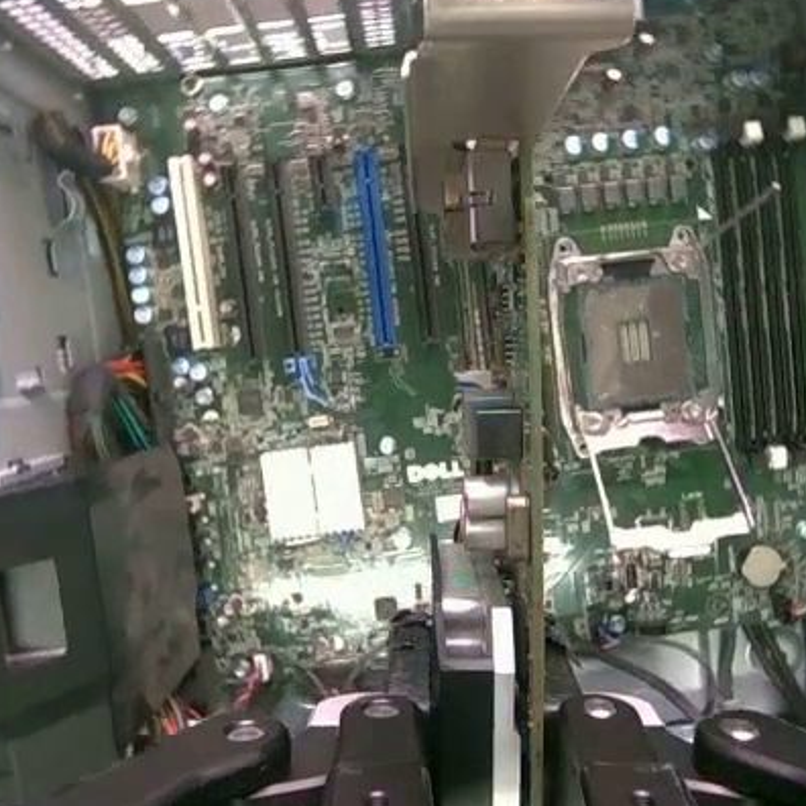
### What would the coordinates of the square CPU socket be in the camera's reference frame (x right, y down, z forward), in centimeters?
(9.5, -1.6, 37.6)

